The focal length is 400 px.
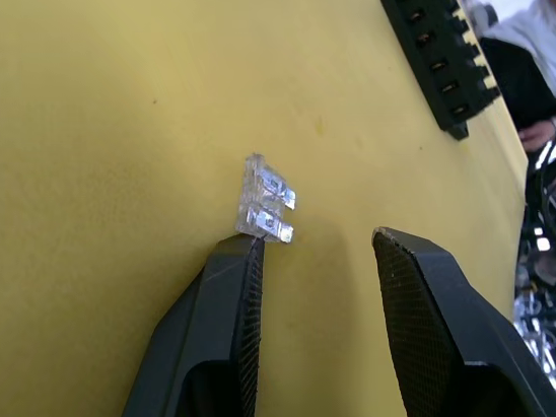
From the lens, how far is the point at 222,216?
9.4 centimetres

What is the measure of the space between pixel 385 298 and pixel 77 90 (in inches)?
3.14

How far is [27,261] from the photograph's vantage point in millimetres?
63

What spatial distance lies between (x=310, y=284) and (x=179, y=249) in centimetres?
3.8

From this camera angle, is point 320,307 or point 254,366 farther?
point 320,307

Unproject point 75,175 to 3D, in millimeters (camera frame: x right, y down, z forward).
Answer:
(-37, -6, 73)

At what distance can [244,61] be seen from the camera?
4.65 inches

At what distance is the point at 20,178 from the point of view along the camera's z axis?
66 mm

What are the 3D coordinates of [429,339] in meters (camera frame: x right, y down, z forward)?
(0.025, 0.022, 0.066)

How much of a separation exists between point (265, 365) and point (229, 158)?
0.05 m

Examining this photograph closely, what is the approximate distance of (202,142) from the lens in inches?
3.79

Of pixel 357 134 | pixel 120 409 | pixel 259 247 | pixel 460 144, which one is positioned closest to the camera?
pixel 120 409

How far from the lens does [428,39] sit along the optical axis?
0.25 m

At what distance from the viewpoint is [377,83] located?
0.20m

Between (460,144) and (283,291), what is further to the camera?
(460,144)

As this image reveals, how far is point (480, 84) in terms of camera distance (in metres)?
0.25

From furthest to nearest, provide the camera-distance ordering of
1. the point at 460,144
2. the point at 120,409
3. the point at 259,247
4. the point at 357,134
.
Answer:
1. the point at 460,144
2. the point at 357,134
3. the point at 259,247
4. the point at 120,409

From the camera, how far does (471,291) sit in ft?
0.22

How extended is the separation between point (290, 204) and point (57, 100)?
0.06m

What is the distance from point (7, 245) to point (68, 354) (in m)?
0.02

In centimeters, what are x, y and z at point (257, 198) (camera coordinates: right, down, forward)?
(-0.5, -0.3, 9.8)

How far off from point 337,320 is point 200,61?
0.08 m
